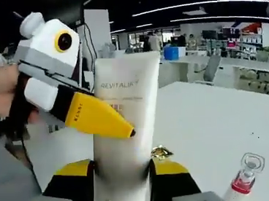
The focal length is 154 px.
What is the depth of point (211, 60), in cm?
191.0
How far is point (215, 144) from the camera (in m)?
0.412
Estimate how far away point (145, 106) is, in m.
0.103
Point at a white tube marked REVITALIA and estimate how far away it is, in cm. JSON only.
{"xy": [123, 166], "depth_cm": 10.0}
